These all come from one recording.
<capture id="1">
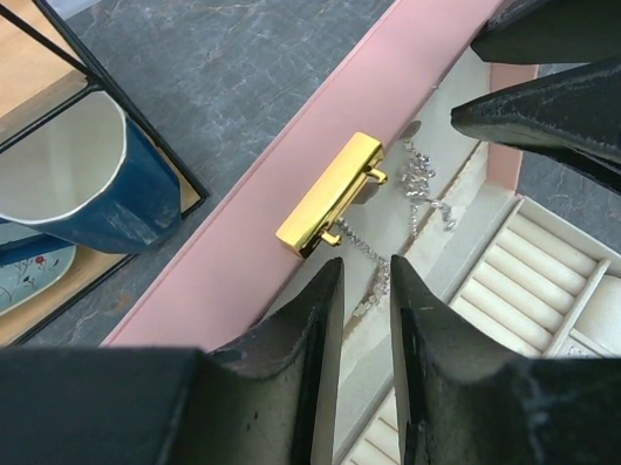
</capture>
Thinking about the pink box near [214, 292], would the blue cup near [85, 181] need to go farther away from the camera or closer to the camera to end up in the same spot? Closer
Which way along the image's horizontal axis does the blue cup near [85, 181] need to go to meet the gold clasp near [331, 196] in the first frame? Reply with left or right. Right
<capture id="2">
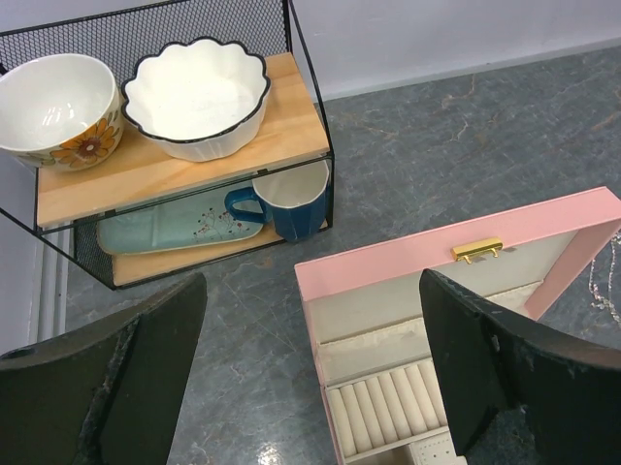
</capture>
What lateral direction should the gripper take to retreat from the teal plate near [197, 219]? Right
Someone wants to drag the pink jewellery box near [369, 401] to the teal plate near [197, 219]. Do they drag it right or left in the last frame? Left
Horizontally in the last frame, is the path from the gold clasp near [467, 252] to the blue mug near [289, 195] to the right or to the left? Left
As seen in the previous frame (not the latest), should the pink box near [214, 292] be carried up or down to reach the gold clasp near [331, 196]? Up
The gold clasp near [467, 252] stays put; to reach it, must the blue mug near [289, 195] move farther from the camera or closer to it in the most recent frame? Closer
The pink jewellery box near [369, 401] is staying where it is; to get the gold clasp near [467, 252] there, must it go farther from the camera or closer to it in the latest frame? Farther
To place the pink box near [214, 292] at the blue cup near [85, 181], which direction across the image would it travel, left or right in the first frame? Left
